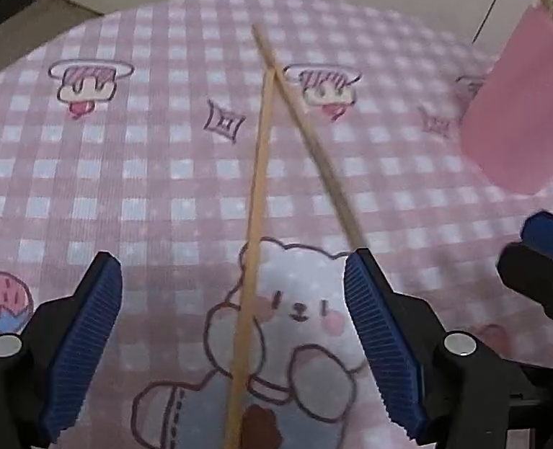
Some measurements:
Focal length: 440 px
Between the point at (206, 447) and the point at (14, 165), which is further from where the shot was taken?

The point at (14, 165).

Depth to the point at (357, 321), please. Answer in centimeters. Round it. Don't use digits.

Eleven centimetres.

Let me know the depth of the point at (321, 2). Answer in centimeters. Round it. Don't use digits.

Thirty-four centimetres.

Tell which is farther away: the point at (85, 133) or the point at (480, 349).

The point at (85, 133).

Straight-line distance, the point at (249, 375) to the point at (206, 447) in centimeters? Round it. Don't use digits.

Four centimetres.

